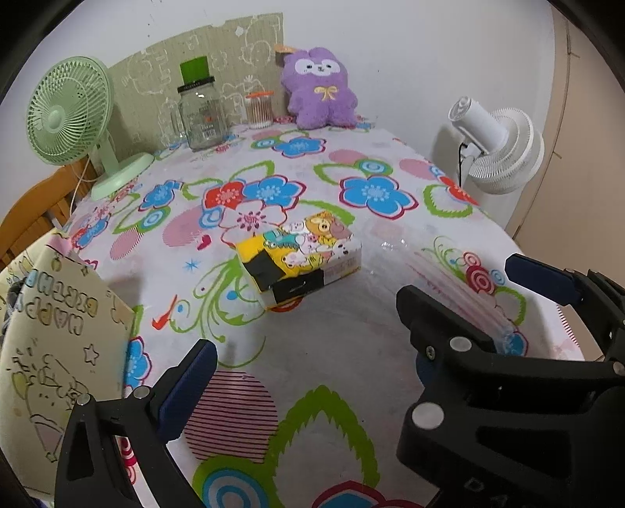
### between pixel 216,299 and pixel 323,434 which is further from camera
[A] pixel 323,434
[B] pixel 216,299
B

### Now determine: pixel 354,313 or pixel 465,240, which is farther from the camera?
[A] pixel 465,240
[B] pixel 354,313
A

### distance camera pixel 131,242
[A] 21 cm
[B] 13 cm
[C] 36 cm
A

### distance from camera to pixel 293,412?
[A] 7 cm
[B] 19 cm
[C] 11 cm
C

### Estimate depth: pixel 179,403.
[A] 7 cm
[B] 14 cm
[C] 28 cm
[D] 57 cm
A

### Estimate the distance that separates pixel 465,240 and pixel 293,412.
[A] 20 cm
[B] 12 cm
A

